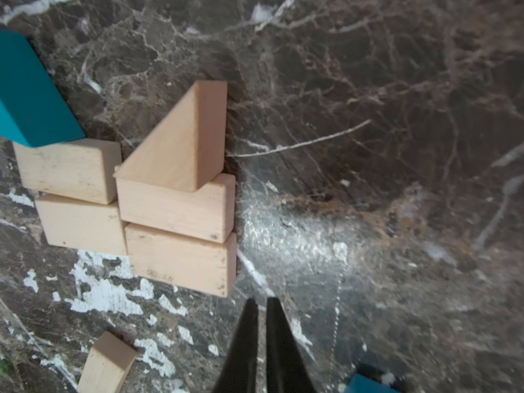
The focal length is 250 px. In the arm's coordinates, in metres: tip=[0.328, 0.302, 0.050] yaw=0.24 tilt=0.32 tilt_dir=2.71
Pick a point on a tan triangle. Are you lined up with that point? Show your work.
Tan triangle: pixel (184, 140)
Where the gripper would land: (281, 252)
Gap right in the image ≈ -0.033 m
Gap up in the image ≈ 0.059 m
Image right, in the arm's axes = (cos(yaw), sin(yaw)) = (cos(0.24), sin(0.24)) = (0.971, 0.238)
Image up, in the arm's axes = (-sin(yaw), cos(yaw)) = (-0.238, 0.971)
Move = gap right × image right + gap up × image up = -0.033 × (0.971, 0.238) + 0.059 × (-0.238, 0.971) = (-0.046, 0.049) m
Goal = tip + move = (0.328, 0.302) + (-0.046, 0.049) = (0.282, 0.351) m
Distance to move = √((-0.046)² + 0.049²) = 0.067 m
Lined up (within 0.02 m)? 0.067 ≥ 0.02, so no
